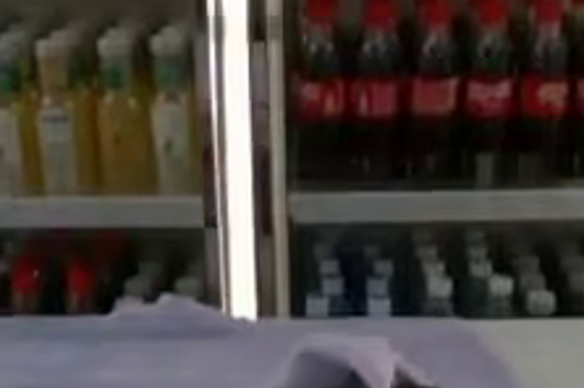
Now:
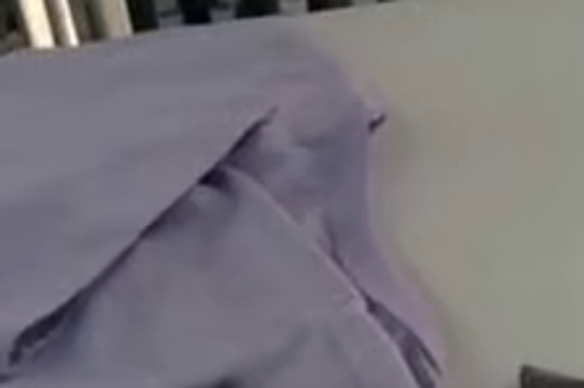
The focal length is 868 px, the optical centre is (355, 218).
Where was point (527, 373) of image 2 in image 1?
out of view
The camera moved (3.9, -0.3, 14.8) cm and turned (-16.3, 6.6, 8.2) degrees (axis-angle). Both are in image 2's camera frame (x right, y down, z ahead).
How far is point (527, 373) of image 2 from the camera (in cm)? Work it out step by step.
Match in image 1: out of view, so can't triangulate
Depth ≈ 22.1 cm
